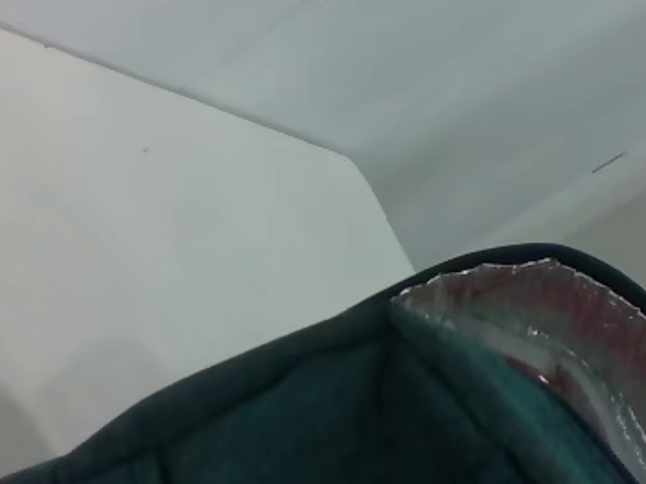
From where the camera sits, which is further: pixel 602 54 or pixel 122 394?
pixel 602 54

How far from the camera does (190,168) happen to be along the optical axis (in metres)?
0.579

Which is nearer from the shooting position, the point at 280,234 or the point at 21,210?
the point at 21,210

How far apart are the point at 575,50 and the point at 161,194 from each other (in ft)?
1.343

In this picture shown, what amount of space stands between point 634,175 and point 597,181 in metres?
0.083

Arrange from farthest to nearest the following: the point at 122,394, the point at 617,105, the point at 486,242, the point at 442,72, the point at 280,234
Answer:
the point at 486,242
the point at 617,105
the point at 442,72
the point at 280,234
the point at 122,394

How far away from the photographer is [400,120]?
80.3cm

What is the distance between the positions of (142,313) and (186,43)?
164 mm

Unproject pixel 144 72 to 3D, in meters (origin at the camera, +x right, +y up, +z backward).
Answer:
(-0.089, 0.085, -0.575)

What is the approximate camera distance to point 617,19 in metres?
0.804

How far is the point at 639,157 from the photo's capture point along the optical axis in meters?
1.223

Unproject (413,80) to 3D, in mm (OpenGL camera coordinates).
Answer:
(60, 107, -745)

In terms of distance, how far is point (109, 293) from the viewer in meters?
0.453

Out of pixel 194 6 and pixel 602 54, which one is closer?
pixel 194 6

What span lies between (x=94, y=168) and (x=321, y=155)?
0.977ft

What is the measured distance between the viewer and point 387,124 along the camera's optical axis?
0.796 meters

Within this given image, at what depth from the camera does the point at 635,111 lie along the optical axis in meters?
1.052

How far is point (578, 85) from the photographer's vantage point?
902mm

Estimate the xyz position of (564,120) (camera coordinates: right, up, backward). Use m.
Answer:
(0.210, 0.106, -0.976)

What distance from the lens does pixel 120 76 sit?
0.564 metres

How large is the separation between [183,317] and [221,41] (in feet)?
0.532

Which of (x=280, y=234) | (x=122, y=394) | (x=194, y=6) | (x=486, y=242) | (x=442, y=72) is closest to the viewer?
(x=122, y=394)

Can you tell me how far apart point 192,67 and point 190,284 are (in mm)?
136
